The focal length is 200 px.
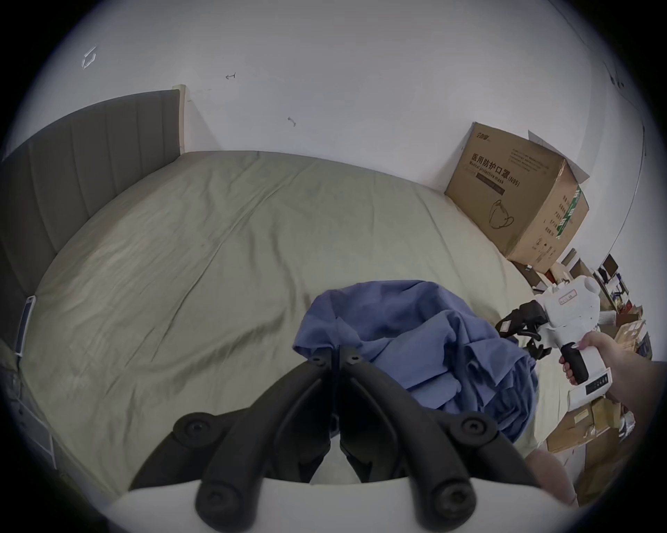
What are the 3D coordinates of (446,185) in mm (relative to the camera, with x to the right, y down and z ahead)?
(681, -495, 1008)

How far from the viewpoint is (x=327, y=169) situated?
73.1 centimetres

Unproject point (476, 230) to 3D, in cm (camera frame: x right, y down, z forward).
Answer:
(61.9, -16.1, 70.3)

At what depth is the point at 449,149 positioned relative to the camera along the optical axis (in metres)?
0.849

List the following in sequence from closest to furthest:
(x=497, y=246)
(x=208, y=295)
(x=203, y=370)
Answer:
(x=203, y=370) < (x=208, y=295) < (x=497, y=246)

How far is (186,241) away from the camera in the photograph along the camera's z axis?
29.2 cm

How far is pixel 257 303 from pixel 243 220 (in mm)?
206

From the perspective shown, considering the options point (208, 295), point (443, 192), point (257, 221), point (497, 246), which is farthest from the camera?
point (443, 192)

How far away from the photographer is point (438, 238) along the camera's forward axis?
1.677 ft

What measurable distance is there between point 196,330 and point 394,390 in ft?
0.760

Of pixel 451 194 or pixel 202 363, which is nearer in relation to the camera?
pixel 202 363

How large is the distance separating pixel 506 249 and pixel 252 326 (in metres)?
0.904

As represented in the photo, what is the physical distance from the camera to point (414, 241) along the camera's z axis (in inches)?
18.01

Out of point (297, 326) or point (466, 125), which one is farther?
point (466, 125)

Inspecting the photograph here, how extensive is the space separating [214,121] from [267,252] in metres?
0.913

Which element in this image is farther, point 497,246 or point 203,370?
point 497,246

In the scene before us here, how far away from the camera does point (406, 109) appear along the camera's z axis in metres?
0.715

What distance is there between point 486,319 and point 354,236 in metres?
0.331

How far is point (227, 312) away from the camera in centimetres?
22.4

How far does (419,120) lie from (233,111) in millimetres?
911

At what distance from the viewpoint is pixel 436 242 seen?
48.9cm

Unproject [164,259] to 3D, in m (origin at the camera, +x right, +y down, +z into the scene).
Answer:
(-0.284, -0.014, 0.252)

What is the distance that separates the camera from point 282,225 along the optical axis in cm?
38.2
